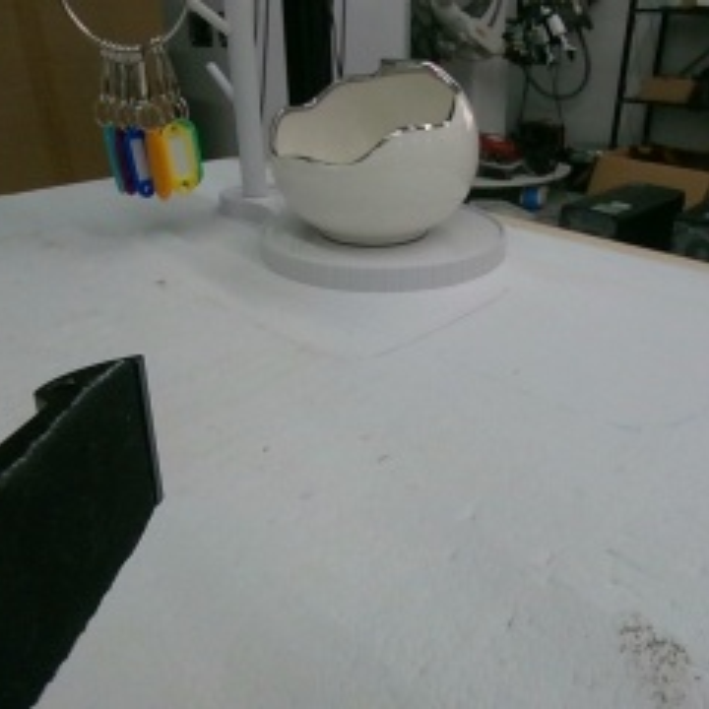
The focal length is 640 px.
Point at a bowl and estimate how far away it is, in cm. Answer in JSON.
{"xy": [409, 178], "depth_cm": 36.7}
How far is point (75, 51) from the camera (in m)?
1.85
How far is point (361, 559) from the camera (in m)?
0.19
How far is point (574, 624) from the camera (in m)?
0.17
